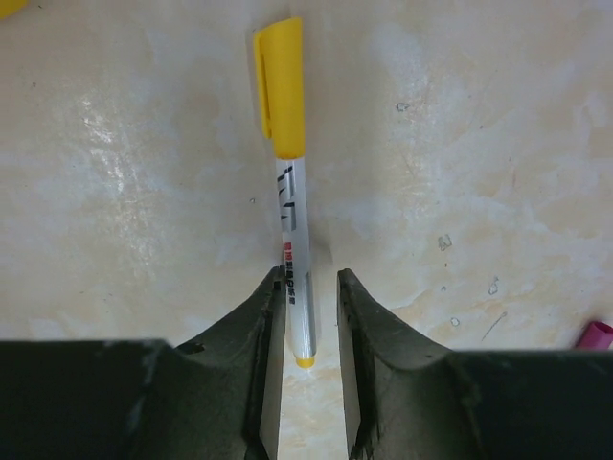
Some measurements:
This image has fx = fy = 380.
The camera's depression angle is 62°.
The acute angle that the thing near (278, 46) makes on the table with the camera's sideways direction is 88°.
